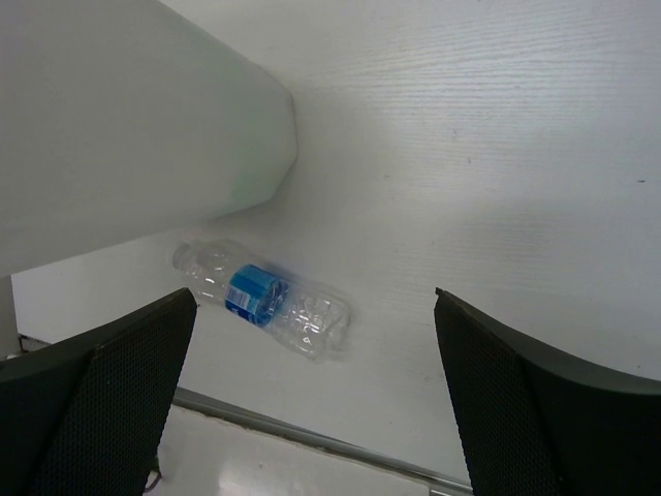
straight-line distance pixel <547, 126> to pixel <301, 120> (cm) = 23.0
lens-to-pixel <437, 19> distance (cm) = 34.7
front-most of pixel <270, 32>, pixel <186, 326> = pixel <186, 326>
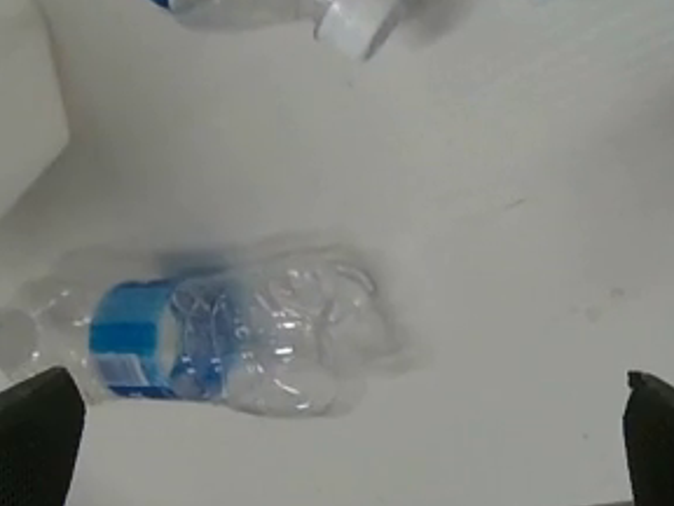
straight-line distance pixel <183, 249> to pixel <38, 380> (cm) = 31.0
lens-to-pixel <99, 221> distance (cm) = 46.3
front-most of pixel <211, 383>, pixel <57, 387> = pixel <57, 387>
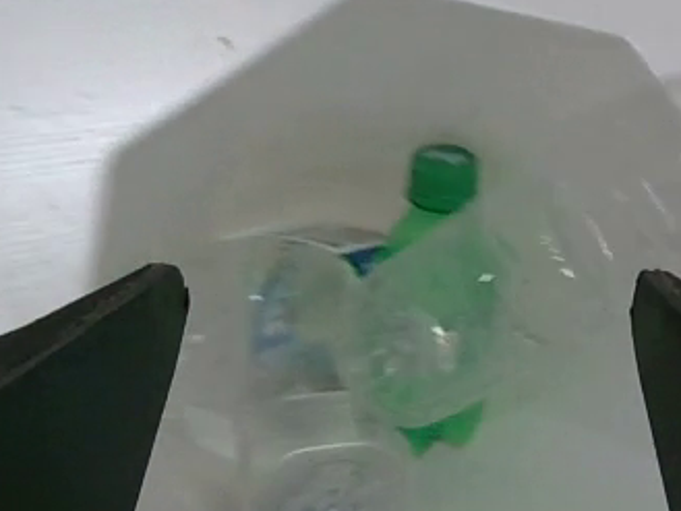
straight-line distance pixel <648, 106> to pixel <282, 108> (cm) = 11.5
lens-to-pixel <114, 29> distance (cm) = 48.6
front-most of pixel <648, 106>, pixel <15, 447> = pixel <15, 447>
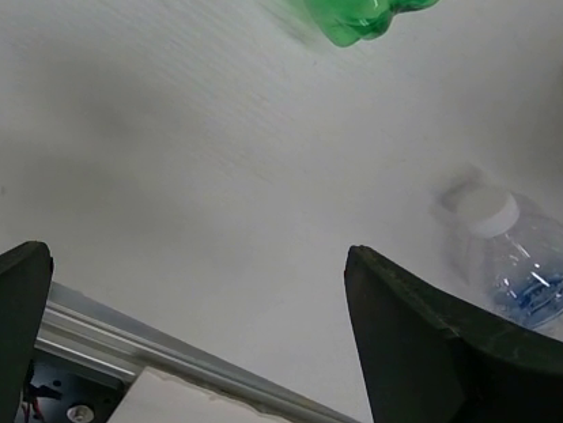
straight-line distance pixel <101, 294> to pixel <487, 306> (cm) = 26.8
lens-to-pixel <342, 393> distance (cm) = 43.5
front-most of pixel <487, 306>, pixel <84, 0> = pixel <84, 0>
